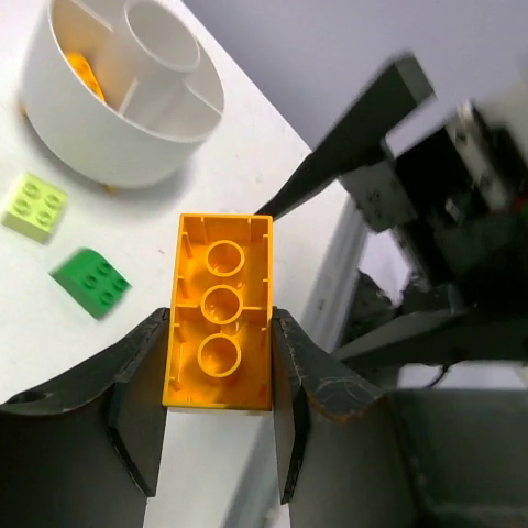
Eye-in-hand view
Q: Would the green brick at (89,279) need a longer hook than the orange lego at (221,288) to pull it in to the camera?
A. yes B. no
A: A
Q: Someone named the side of the orange lego at (221,288) that the green brick at (89,279) is on and got it wrong. Which side did they name, right or left?
A. right B. left
A: A
Q: Working leftmost-first in the camera view, which should be grasped before the other, the orange lego at (221,288) or the green brick at (89,279)?
A. the green brick B. the orange lego
A: A
Q: Within the frame, could more equal-width items be lined up side by side to the left of the white divided bowl at (155,74) than to its right?
A. yes B. no
A: B
